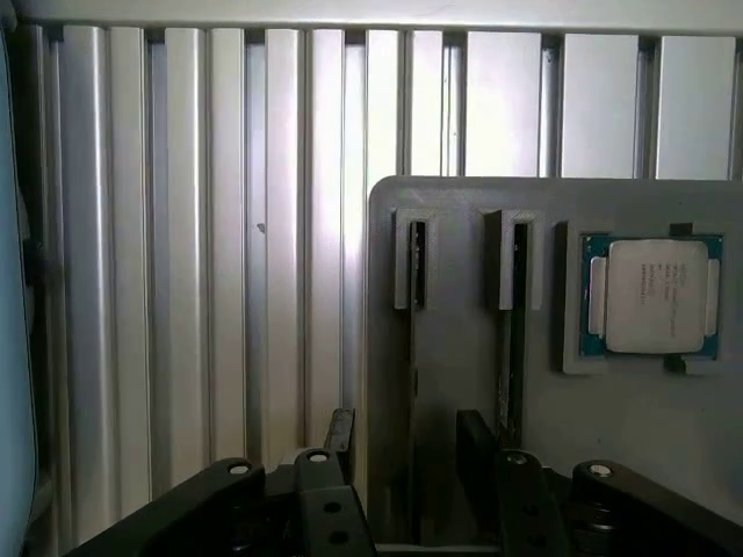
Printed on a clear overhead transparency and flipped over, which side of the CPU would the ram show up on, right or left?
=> right
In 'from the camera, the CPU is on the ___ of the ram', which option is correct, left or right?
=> right
